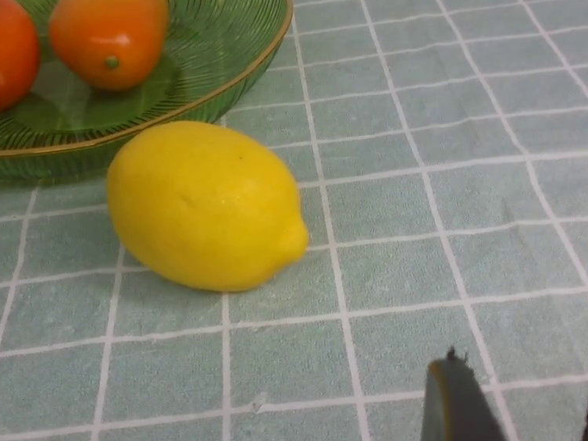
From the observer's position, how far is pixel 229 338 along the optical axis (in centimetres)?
28.3

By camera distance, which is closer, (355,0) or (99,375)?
(99,375)

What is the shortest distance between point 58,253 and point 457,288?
18.2cm

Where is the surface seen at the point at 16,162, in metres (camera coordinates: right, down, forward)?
(-0.133, -0.028, 0.336)

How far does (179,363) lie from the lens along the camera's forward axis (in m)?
0.28

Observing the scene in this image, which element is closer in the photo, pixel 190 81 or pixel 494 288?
pixel 494 288

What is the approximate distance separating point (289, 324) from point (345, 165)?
0.342 ft

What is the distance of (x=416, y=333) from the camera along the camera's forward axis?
0.911 feet

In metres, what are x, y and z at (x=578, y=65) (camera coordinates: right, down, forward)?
(0.155, -0.085, 0.401)

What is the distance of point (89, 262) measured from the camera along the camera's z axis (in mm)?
323

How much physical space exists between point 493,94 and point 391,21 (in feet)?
0.34

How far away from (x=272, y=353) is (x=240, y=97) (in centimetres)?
16.2

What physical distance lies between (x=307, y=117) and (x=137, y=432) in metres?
0.20

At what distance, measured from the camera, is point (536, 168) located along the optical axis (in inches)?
13.45

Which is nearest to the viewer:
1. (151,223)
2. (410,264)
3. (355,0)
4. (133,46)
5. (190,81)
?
(151,223)

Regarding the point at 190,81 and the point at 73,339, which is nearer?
the point at 73,339

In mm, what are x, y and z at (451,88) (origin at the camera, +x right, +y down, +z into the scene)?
(86, -72, 398)

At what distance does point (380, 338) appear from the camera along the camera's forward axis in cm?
27.7

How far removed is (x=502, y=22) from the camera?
0.44 metres

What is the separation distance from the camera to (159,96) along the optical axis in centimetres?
42.4

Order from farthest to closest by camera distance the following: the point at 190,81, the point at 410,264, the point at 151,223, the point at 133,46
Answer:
1. the point at 190,81
2. the point at 133,46
3. the point at 410,264
4. the point at 151,223

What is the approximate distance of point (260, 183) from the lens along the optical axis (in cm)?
26.6

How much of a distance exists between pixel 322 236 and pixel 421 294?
54 mm
